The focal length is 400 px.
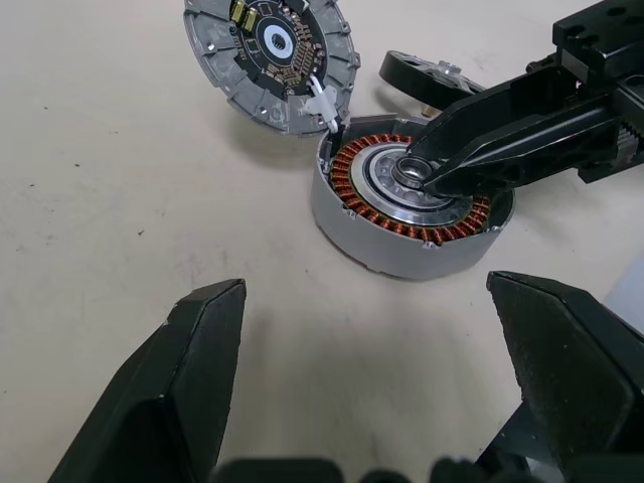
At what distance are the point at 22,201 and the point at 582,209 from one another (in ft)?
0.890

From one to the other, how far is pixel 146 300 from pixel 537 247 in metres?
0.177

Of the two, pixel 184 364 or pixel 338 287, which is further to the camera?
pixel 338 287

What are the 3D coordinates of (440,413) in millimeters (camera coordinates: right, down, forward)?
(41, 56, 133)

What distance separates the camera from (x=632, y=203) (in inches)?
8.92

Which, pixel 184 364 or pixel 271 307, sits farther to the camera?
pixel 271 307

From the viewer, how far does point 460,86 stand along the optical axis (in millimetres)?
211

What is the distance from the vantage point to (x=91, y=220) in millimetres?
160

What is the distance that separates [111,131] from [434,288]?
0.562 ft

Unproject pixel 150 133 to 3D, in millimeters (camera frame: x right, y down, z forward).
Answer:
(-85, -58, 199)

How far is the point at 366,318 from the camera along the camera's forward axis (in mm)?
152

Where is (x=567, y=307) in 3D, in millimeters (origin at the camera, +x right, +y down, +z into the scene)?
(48, 12, 75)

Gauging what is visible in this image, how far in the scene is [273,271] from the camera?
159mm

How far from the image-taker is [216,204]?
17.7 centimetres

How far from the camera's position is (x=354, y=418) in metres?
0.127

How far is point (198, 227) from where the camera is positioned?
0.549 feet

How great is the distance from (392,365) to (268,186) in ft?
0.327

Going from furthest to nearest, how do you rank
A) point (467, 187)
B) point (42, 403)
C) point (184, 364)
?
point (467, 187)
point (42, 403)
point (184, 364)

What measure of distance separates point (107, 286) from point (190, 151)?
8.1cm

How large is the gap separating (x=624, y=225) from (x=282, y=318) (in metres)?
0.197

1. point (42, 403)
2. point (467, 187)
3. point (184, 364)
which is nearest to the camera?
point (184, 364)

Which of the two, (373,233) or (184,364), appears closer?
(184,364)

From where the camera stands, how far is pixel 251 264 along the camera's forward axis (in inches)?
6.28
